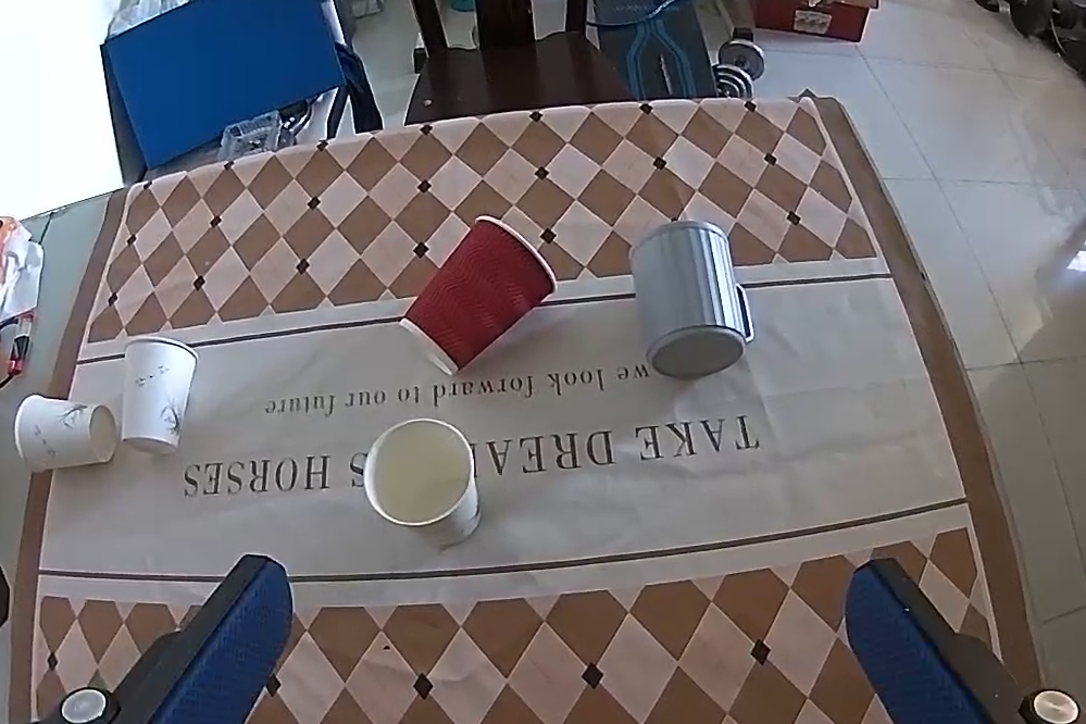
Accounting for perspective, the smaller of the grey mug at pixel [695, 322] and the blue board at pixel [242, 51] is the grey mug.
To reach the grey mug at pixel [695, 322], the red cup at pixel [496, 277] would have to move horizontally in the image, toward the right.
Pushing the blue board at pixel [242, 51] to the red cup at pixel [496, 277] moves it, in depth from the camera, closer
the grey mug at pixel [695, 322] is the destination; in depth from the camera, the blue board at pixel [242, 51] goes closer
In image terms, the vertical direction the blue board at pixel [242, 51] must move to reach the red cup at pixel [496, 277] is down.
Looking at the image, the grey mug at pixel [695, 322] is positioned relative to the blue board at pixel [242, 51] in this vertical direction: down.
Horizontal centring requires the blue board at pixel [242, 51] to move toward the right.
